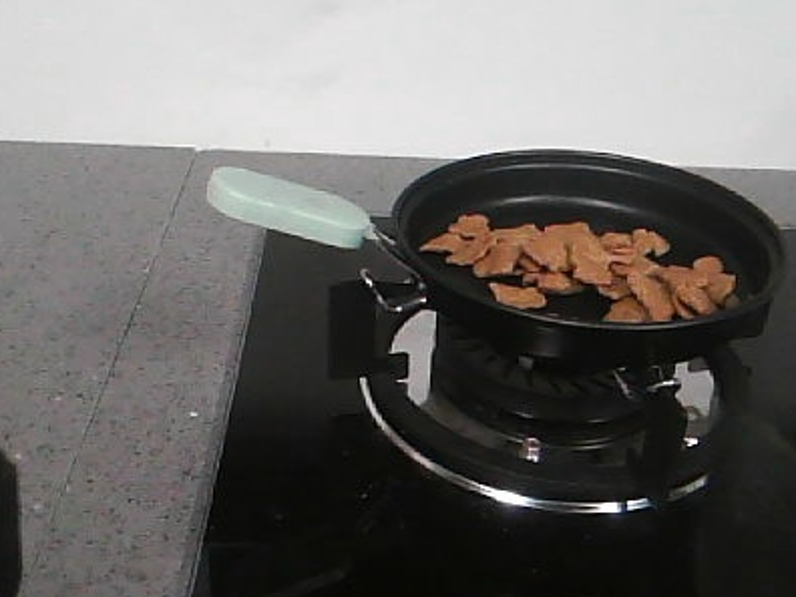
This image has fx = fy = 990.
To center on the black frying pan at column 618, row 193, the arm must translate right.
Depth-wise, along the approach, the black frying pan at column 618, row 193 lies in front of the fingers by 37.5 cm.
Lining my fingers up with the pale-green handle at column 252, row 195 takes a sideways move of 4.7 cm left.
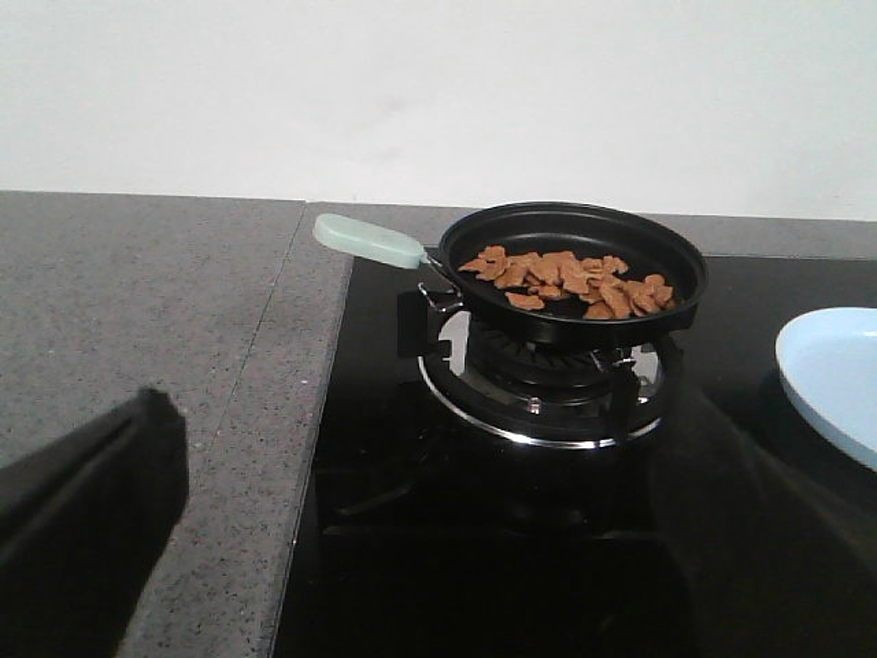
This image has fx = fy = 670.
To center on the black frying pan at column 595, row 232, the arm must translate right.
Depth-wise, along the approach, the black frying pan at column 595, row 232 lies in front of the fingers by 37.4 cm.
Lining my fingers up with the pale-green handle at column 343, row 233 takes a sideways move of 4.9 cm left.
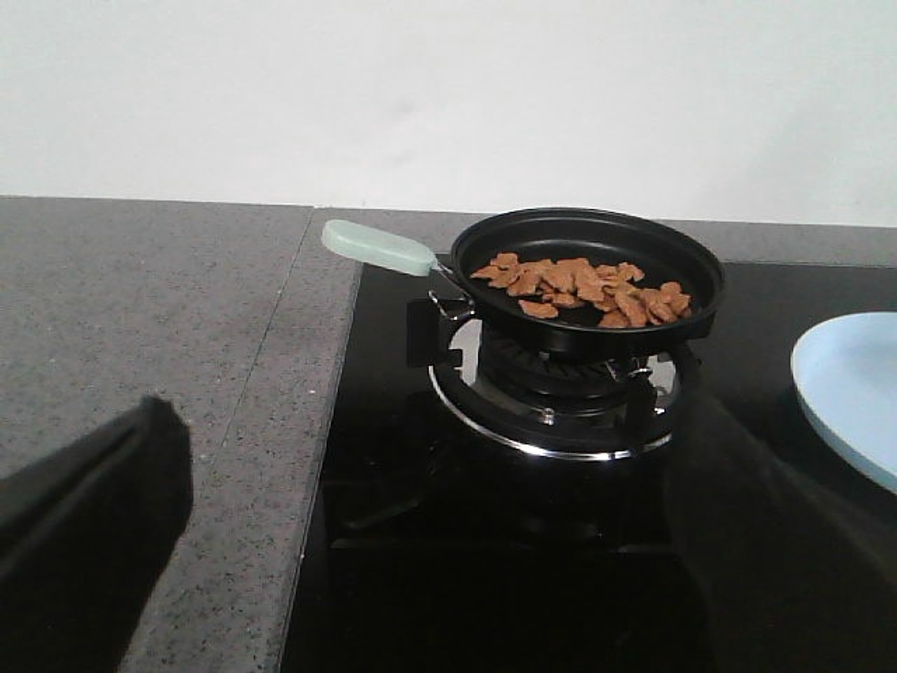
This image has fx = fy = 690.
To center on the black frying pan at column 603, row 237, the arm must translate right.
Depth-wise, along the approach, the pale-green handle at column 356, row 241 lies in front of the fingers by 26.1 cm.
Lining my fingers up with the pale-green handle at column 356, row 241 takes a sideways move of 4.6 cm left.
